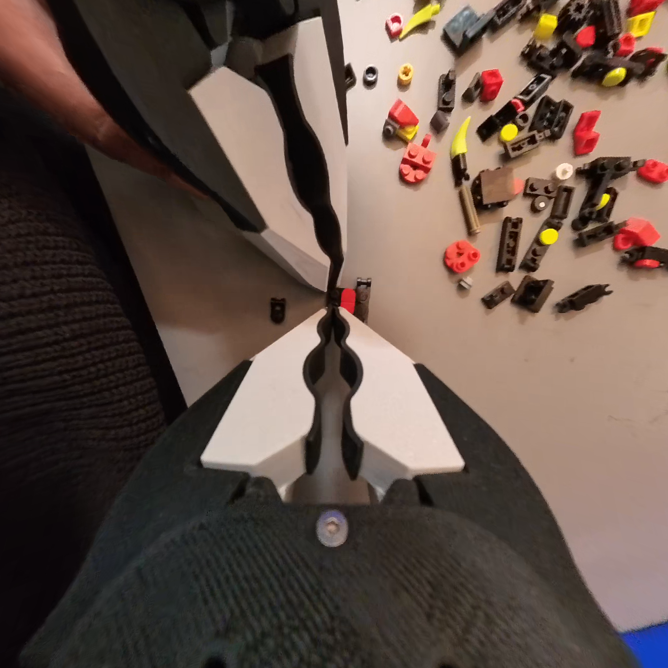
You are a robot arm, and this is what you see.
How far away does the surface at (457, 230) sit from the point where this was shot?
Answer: Roughly 16 cm
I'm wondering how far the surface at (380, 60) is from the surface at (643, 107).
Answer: Roughly 14 cm
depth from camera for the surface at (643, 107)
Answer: Roughly 15 cm
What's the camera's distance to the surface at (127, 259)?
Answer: Roughly 17 cm
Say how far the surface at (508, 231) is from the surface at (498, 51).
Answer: Roughly 9 cm
